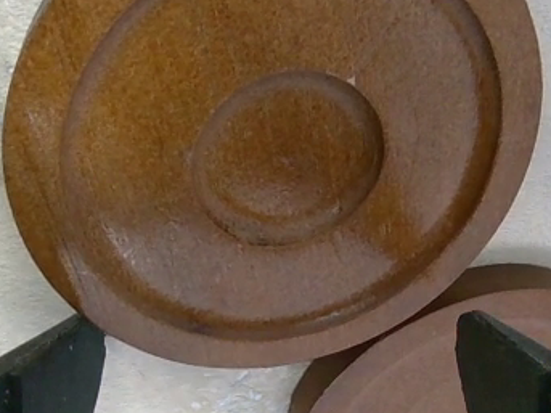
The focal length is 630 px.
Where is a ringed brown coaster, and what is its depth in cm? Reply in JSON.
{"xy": [273, 110], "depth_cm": 12.3}
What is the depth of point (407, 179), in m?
0.138
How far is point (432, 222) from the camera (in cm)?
14.7
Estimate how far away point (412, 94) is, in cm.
12.6
